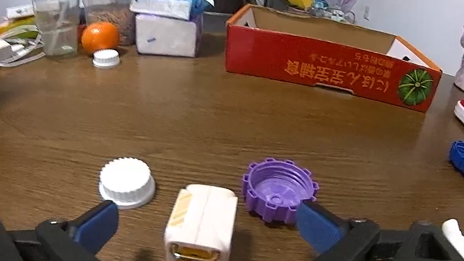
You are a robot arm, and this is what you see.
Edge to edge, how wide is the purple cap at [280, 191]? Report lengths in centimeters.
5 centimeters
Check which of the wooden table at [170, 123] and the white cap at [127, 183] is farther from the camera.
the wooden table
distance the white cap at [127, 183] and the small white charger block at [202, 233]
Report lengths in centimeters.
8 centimeters
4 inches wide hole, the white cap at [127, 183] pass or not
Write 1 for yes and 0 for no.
1
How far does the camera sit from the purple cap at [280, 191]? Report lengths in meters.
0.21 meters
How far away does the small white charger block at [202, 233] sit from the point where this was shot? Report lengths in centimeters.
14 centimeters
